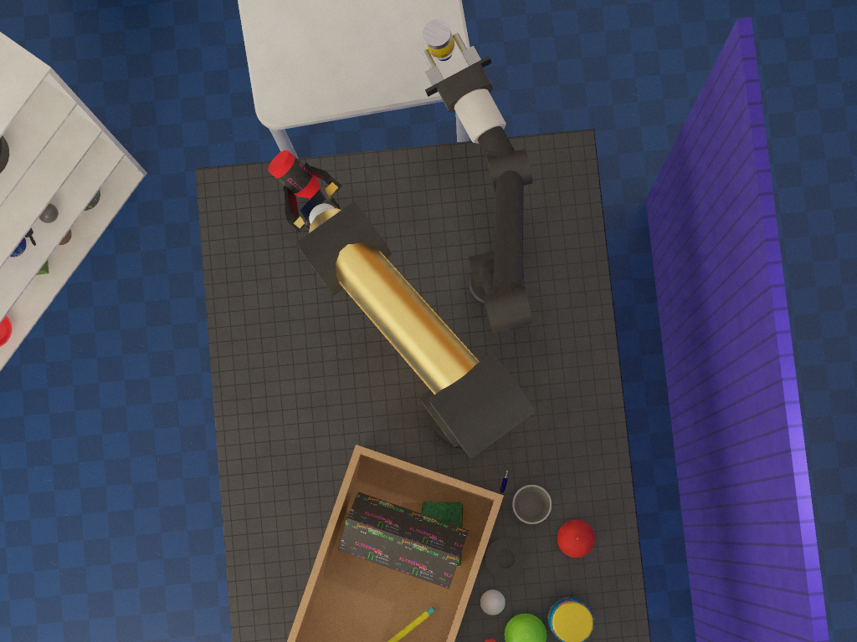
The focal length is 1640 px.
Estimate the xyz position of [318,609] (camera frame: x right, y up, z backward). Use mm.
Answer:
(-189, -496, -2818)

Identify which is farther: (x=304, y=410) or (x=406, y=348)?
(x=304, y=410)

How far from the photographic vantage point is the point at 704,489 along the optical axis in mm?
3189

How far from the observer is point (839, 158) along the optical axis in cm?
366.3

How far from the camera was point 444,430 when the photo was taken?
8.616 feet

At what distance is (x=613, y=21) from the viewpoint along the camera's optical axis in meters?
3.719

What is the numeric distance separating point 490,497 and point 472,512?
123mm

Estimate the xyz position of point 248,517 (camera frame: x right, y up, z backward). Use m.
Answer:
(-0.312, -0.340, -2.845)

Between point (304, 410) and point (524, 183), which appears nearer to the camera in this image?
point (524, 183)

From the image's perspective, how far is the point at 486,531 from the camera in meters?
2.711

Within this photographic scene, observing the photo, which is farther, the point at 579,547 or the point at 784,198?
the point at 784,198

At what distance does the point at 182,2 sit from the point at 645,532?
1589 millimetres

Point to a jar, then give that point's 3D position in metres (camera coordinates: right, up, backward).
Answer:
[571, 620], at (0.233, -0.490, -2.682)

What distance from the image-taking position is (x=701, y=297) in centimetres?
298.0

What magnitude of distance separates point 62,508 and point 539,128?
4.446 ft

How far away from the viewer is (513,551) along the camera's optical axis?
280.5 cm

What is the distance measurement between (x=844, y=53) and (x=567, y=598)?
5.218ft

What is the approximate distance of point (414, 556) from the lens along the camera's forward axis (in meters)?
2.707
